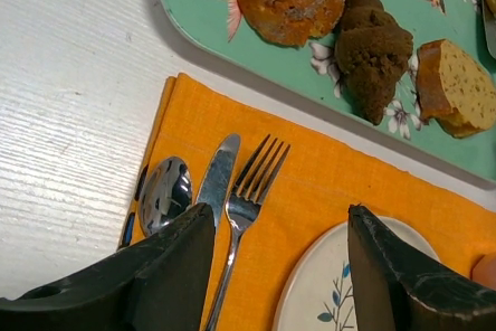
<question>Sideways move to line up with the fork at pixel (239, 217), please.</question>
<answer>left by 0.034 m</answer>
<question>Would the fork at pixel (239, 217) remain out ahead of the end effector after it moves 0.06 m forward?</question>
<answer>yes</answer>
